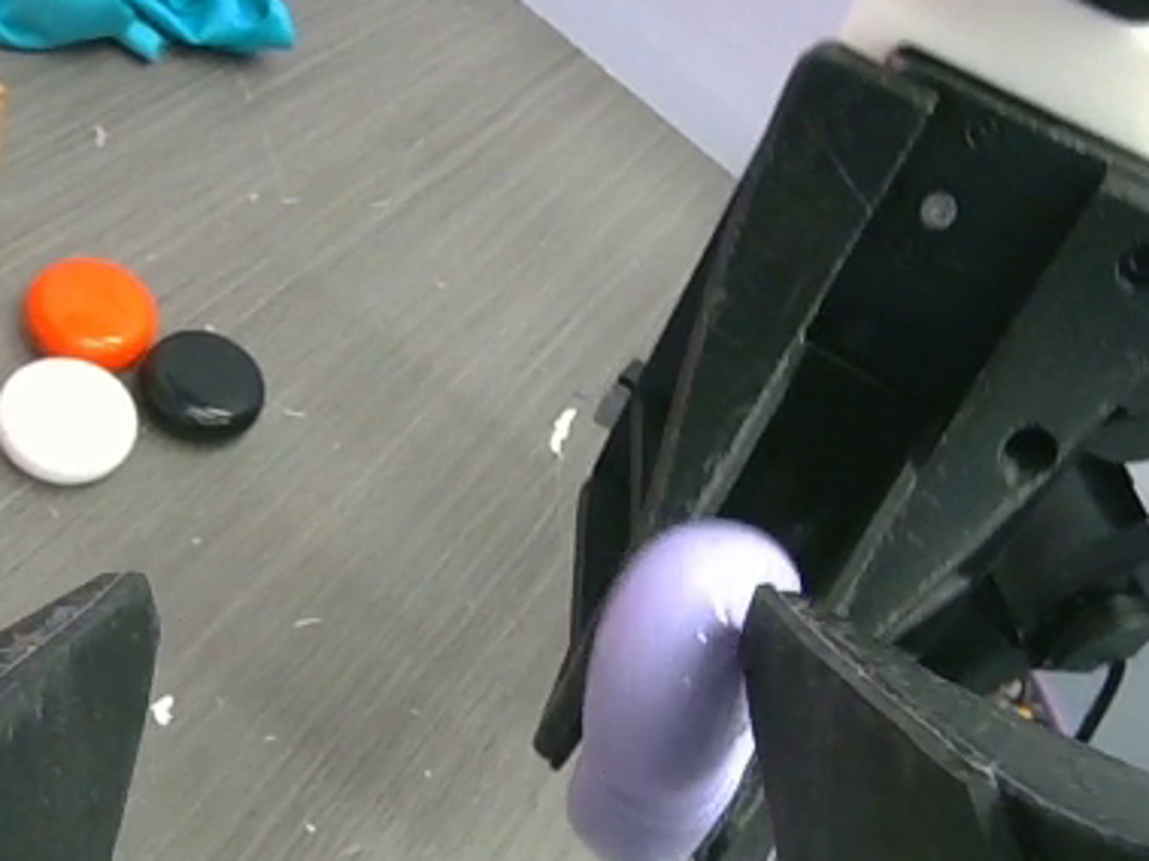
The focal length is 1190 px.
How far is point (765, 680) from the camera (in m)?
0.138
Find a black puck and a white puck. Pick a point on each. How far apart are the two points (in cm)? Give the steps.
Black puck: pixel (201, 386), depth ≈ 45.4 cm
White puck: pixel (68, 416), depth ≈ 42.3 cm
Offset in the image plane ≈ 4.3 cm
Depth offset = 45.4 - 42.3 = 3.1 cm
Total distance = sqrt(offset in the image plane^2 + depth offset^2) = sqrt(4.3^2 + 3.1^2) = 5.3 cm
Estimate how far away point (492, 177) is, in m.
0.636
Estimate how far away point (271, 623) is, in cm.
43.2
